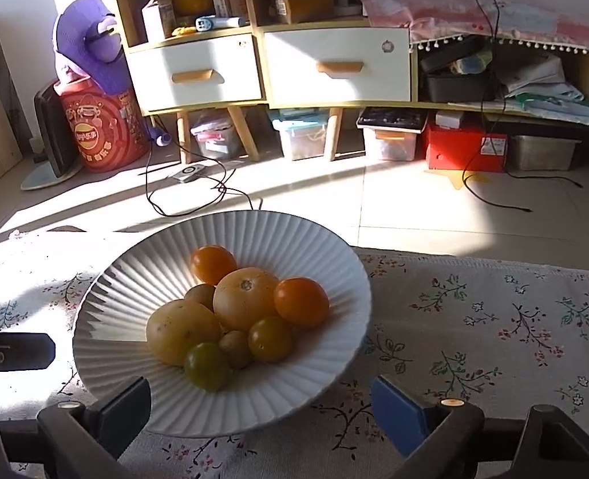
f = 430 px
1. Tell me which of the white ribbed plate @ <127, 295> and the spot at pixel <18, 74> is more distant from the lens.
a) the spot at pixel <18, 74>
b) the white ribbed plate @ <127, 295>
a
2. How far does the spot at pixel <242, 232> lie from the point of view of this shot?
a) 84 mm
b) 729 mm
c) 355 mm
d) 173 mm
c
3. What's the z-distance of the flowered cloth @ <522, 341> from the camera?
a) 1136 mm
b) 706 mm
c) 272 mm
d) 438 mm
c
